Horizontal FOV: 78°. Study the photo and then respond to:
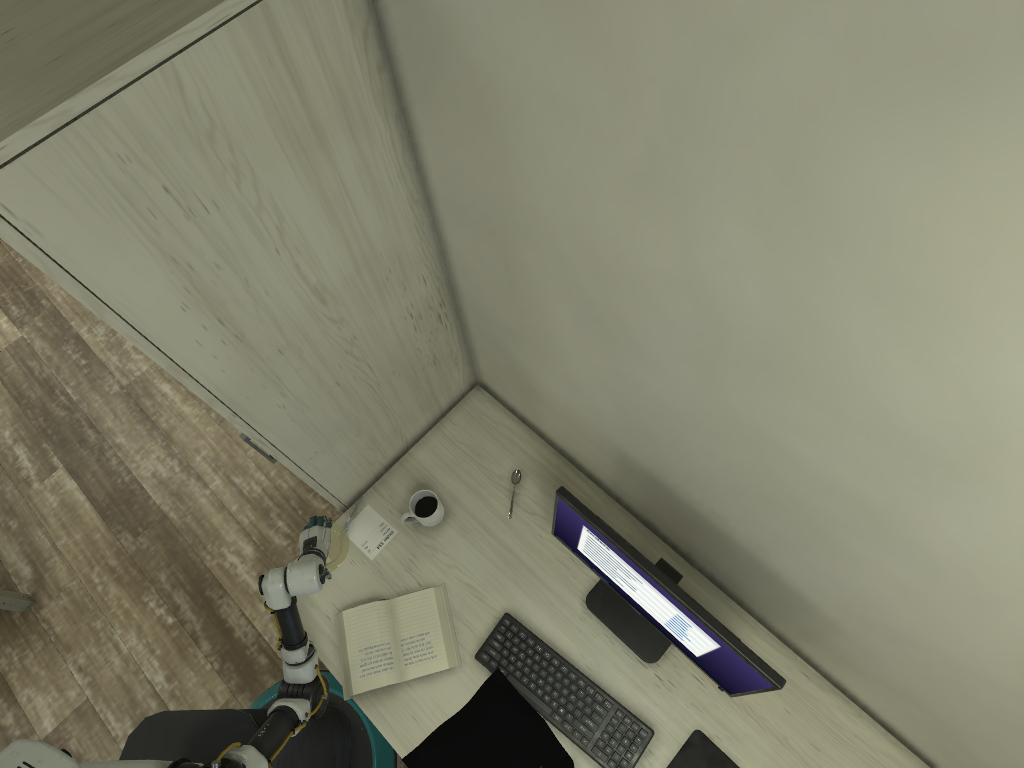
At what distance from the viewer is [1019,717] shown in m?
0.978

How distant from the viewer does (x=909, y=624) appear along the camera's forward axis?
1022 mm

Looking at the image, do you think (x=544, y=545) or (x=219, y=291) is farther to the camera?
(x=544, y=545)

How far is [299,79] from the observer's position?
85.4cm

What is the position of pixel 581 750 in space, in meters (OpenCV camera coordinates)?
(0.162, 0.855, 1.474)

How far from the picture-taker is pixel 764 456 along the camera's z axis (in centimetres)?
97.4

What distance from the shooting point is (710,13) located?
1.695 ft

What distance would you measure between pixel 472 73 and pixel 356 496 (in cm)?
127.1

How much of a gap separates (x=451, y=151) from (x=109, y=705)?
242.2 cm

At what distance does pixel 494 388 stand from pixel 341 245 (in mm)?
815

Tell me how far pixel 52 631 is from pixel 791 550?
8.792 ft

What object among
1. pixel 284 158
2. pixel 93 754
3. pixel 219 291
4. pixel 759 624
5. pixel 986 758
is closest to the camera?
pixel 284 158

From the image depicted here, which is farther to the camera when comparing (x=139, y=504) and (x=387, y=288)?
(x=139, y=504)

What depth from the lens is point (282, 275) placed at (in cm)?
105.2

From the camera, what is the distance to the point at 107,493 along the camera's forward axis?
2.652m

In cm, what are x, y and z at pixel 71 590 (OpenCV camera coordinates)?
(-173.2, 81.2, 248.4)

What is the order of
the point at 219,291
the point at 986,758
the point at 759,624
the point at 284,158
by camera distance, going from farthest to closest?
the point at 759,624
the point at 986,758
the point at 219,291
the point at 284,158

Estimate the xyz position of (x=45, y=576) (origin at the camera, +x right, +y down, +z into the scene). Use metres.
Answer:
(-1.858, 0.767, 2.516)

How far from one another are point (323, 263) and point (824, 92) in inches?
33.11

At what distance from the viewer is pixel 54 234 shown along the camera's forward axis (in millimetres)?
741

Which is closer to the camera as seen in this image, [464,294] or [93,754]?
[464,294]

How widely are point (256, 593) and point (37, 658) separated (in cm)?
84.0

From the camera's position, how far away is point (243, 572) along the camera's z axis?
8.088 ft
